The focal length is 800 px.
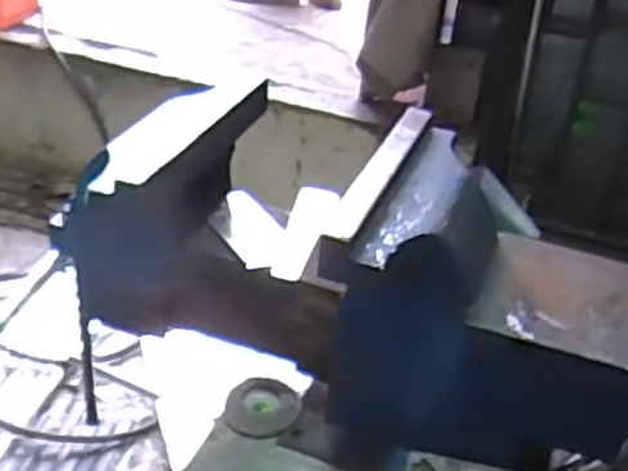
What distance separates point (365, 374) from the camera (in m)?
0.71

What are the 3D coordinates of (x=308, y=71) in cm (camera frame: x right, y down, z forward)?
(-1.7, -46.7, 228.4)

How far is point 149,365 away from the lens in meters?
1.59

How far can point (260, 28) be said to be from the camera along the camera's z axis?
99.95 inches

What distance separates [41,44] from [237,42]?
0.69m

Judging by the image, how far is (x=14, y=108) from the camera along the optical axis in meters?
2.10

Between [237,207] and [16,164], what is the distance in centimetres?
154.8

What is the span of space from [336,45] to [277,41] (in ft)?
0.64

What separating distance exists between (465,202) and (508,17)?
105.6 centimetres

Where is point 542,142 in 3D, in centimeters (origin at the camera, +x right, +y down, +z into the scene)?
(49.9, -20.2, 175.8)

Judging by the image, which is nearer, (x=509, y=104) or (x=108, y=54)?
(x=509, y=104)

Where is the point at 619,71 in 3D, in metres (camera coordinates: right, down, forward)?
(0.613, -0.330, 1.625)

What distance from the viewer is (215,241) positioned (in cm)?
73.4

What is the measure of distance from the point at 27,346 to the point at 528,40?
1165mm

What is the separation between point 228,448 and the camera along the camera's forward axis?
0.74m

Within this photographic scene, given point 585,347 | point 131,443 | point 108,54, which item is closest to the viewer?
point 585,347

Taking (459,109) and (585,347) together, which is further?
(459,109)

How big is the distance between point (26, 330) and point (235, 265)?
1.05 meters

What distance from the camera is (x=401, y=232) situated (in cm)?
61.6

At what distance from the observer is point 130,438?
1426 mm

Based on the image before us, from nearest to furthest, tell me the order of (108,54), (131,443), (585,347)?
1. (585,347)
2. (131,443)
3. (108,54)

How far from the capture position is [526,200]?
1.82 m

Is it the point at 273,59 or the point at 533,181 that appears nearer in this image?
the point at 533,181
